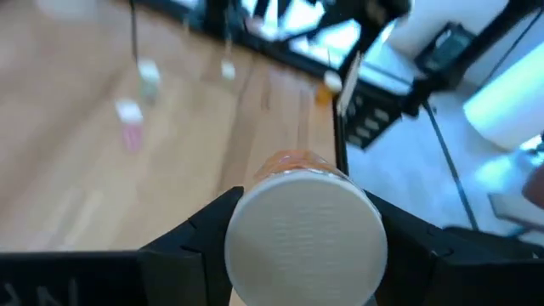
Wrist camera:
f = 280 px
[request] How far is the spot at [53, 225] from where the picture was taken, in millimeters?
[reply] ~306 mm
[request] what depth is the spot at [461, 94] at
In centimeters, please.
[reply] ~333.5 cm
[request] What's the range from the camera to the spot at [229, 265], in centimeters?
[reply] ~7.7 cm
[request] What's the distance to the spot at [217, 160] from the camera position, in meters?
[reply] ~0.437 m
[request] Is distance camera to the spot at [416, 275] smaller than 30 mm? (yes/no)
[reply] No
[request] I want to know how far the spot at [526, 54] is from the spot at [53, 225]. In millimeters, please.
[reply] ~3868 mm
